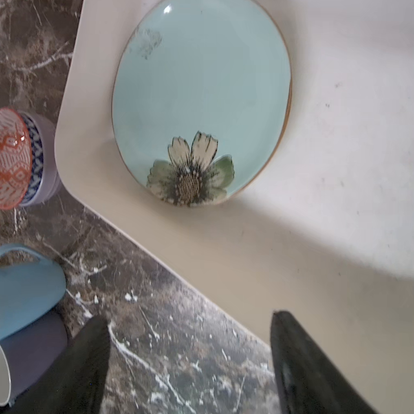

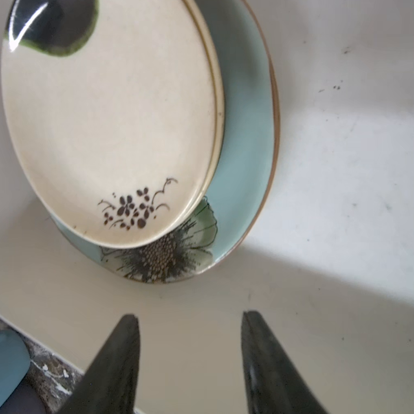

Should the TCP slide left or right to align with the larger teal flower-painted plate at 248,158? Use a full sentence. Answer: With respect to the fingers, the larger teal flower-painted plate at 248,158 is located on the right.
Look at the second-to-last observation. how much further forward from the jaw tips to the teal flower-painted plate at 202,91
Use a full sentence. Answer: Measured along the approach axis, the fingertips are short of the teal flower-painted plate at 202,91 by 22.6 cm.
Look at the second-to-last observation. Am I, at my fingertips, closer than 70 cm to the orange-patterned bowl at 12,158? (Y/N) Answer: Y
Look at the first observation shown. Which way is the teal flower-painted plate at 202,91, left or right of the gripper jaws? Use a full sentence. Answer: Compared with the jaws, the teal flower-painted plate at 202,91 is off to the right.
